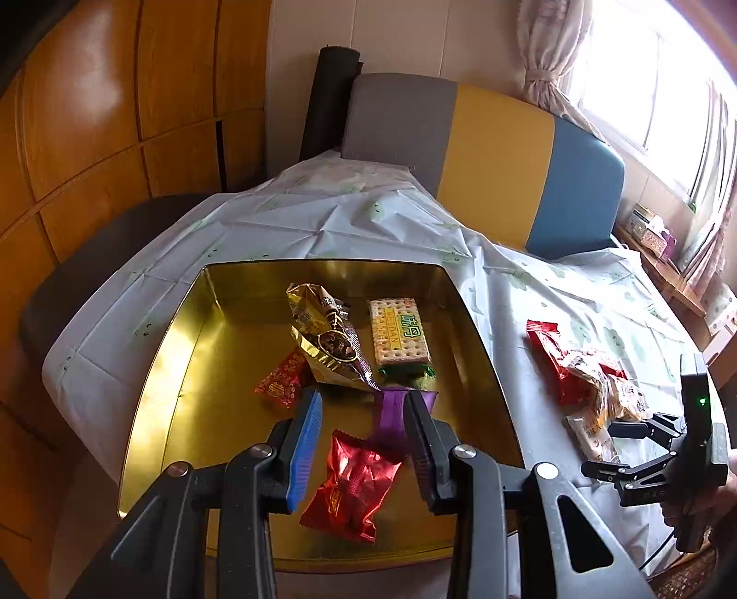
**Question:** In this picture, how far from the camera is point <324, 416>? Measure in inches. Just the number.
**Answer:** 8.9

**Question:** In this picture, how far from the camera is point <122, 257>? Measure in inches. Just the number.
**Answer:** 14.9

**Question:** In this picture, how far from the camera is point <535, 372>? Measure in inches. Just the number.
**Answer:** 10.7

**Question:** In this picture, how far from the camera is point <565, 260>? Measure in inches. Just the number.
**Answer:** 32.9

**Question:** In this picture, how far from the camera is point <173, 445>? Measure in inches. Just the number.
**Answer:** 7.3

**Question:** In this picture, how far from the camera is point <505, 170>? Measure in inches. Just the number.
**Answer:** 31.1

